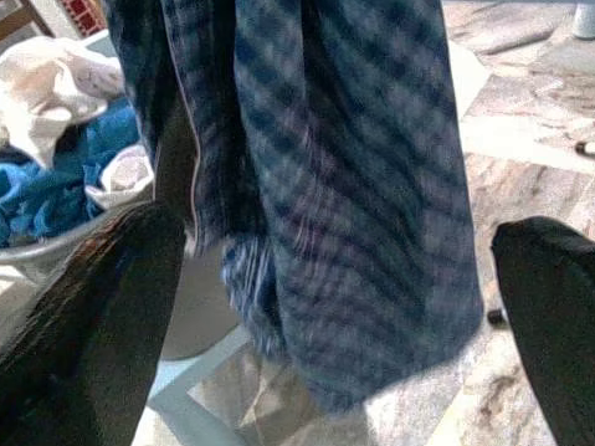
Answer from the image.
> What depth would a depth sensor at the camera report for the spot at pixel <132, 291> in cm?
about 7.6 centimeters
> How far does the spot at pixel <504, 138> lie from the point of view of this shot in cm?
about 117.5 centimeters
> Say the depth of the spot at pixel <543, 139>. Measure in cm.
about 113.1 centimeters
